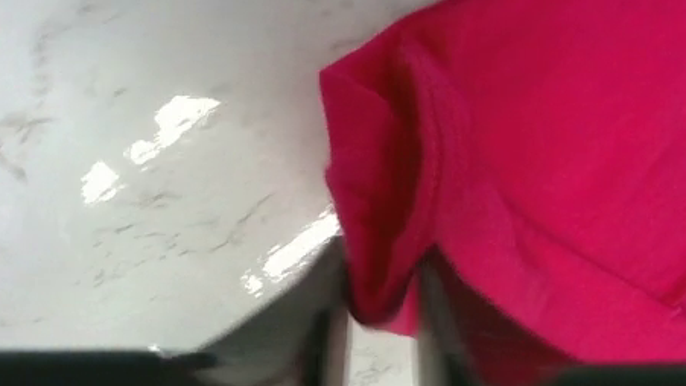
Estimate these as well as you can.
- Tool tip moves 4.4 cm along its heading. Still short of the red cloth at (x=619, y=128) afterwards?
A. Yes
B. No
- A. Yes
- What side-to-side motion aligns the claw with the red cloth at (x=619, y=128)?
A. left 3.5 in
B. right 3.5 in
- B. right 3.5 in
